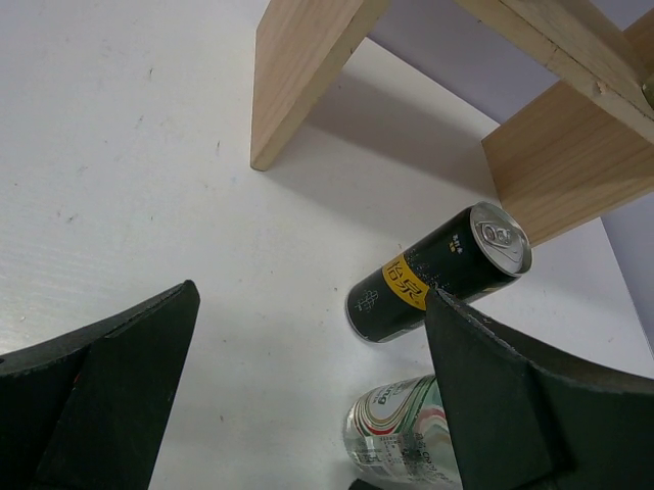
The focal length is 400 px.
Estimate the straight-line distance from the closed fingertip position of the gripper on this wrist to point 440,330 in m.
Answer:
0.05

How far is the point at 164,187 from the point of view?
1.004ft

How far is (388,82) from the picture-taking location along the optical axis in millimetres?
555

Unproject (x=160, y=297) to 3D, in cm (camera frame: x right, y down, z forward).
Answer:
(-5.2, 1.6, 12.6)

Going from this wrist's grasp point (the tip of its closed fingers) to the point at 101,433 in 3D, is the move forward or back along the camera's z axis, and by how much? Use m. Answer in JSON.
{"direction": "back", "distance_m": 0.063}

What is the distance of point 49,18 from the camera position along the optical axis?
31.5 cm

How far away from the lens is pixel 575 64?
0.913ft

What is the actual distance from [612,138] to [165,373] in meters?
0.54

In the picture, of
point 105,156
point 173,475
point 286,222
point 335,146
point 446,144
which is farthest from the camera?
point 446,144

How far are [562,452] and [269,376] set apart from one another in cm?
24.1

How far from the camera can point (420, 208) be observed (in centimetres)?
46.9

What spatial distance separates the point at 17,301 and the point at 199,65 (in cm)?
26.2

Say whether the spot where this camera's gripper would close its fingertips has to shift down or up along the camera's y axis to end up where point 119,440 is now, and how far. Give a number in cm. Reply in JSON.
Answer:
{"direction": "down", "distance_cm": 2.8}

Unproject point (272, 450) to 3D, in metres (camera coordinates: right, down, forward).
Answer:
(-0.035, 0.136, 0.266)

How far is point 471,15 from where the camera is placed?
1.830ft

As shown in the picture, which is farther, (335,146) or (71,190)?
(335,146)

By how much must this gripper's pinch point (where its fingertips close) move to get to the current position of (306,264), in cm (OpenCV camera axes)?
(-1.1, -0.3, 19.7)

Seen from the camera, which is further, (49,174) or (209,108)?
(209,108)

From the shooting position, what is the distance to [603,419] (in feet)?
0.19

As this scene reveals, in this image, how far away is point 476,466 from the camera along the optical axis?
0.333ft

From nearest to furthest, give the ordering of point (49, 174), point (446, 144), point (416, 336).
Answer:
point (49, 174) → point (416, 336) → point (446, 144)

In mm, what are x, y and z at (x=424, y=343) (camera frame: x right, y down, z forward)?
(94, 91, 380)

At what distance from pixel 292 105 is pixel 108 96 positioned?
0.15m

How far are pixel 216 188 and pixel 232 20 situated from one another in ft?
0.74

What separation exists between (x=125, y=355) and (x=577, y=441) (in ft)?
0.31

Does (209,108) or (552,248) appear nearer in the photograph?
(209,108)

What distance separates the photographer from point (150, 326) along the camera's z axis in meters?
0.11
